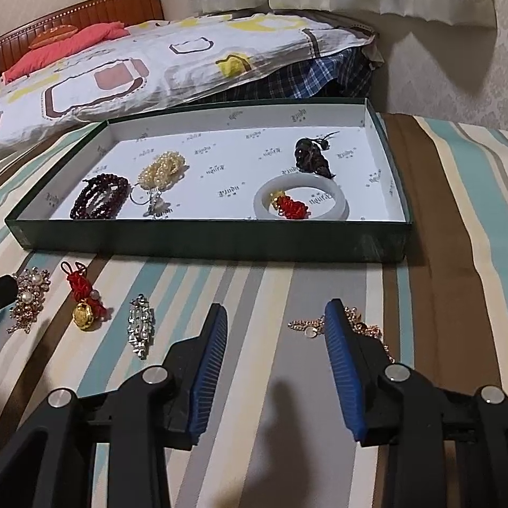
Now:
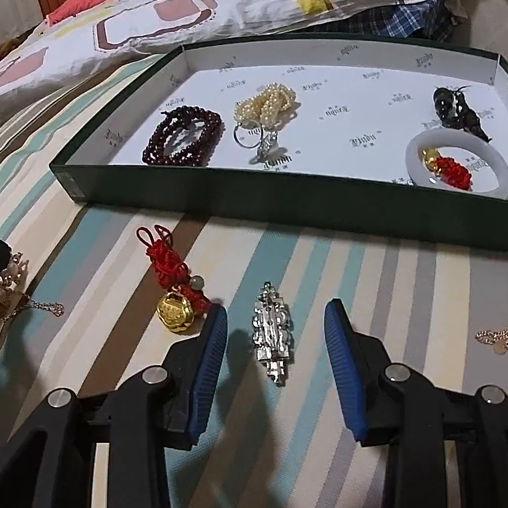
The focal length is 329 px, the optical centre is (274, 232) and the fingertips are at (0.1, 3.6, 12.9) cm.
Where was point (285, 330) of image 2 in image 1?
[147, 323]
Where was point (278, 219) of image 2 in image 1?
[156, 253]
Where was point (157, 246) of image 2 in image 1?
[74, 274]
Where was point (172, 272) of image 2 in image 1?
[81, 290]
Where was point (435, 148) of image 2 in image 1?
[284, 190]
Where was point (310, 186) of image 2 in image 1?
[179, 228]
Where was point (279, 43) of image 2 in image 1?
[181, 115]
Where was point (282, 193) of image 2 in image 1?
[160, 234]
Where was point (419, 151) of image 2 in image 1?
[265, 194]
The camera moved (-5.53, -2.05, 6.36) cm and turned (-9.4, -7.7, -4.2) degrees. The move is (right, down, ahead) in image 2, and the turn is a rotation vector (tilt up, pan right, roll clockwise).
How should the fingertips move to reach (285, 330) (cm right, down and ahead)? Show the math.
Match in image 1: (147, 323)
Lens distortion: too large to triangulate
Depth ≈ 12.6 cm
Right of the camera = (x − centre x) × depth ÷ focal length = (285 − 274) × 12.6 ÷ 329 = 0.4 cm
Down from the camera = (y − centre y) × depth ÷ focal length = (330 − 232) × 12.6 ÷ 329 = 3.8 cm
From the fingertips = (right, down, depth) − fingertips = (0.4, 3.8, 12.6) − (0.1, 3.6, 12.9) = (0.3, 0.2, -0.3) cm
Between the fingers? yes
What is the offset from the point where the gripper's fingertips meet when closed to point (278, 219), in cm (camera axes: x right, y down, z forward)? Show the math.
Match in image 1: (156, 253)
Lens distortion: too large to triangulate
Depth ≈ 16.3 cm
Right of the camera = (x − centre x) × depth ÷ focal length = (278 − 274) × 16.3 ÷ 329 = 0.2 cm
Down from the camera = (y − centre y) × depth ÷ focal length = (219 − 232) × 16.3 ÷ 329 = -0.6 cm
From the fingertips = (right, down, depth) − fingertips = (0.2, -0.6, 16.3) − (0.1, 3.6, 12.9) = (0.1, -4.2, 3.4) cm
Between the fingers? no
